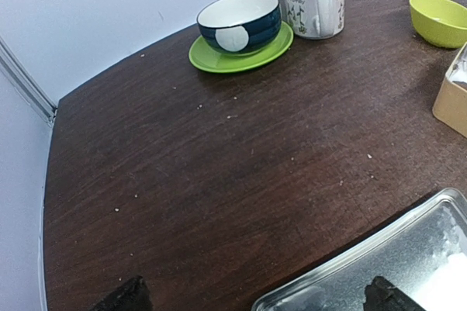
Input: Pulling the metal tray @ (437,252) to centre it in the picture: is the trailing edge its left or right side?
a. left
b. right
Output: b. right
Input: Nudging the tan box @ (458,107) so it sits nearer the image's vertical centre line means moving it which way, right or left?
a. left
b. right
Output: a. left
